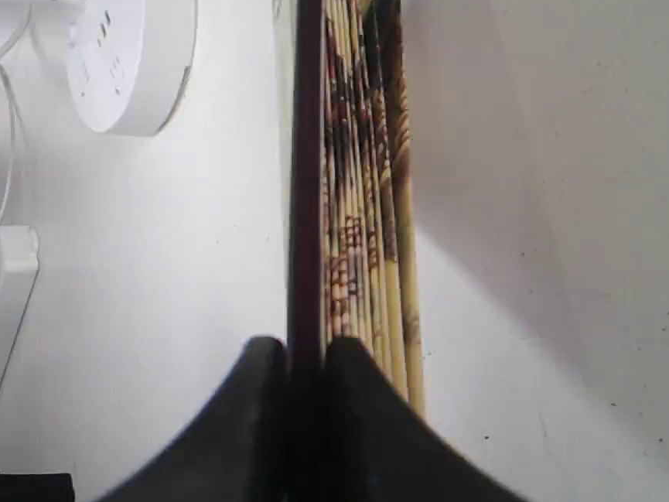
How far would I have to move to get from the spot at <607, 274> to the spot at <563, 354> in a straight line? I need it in inches. A rough figure will do.
1
From the camera, how far is the spot at <497, 423>? I need it in inches. A rough figure will do.
10
Looking at this photo, is the spot at <619, 350> or the spot at <336, 401> farther from where the picture was taken?
spot at <619, 350>
How much farther off is the spot at <173, 240> than the spot at <563, 354>? I need it in inches. A rough figure will do.
9
What's the z-distance of the spot at <607, 274> from the camera? I need it in inches. A rough figure will do.
8
Depth reading at the spot at <528, 77>? I need it in inches. A rough figure will do.
9
